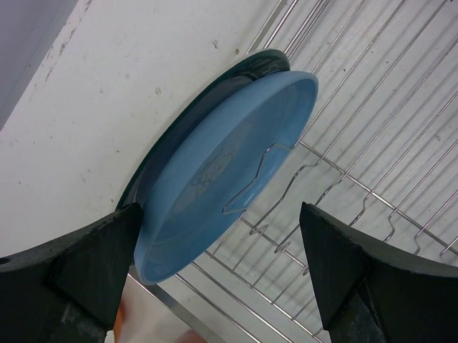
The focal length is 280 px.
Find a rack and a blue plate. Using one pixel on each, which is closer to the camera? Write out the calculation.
Rack: at (373, 158), depth ≈ 30.0 cm
Blue plate: at (230, 158), depth ≈ 23.0 cm
Comparison: 23.0 < 30.0
Closer: blue plate
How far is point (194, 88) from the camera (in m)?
0.333
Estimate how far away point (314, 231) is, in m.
0.129
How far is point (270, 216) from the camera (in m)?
0.335
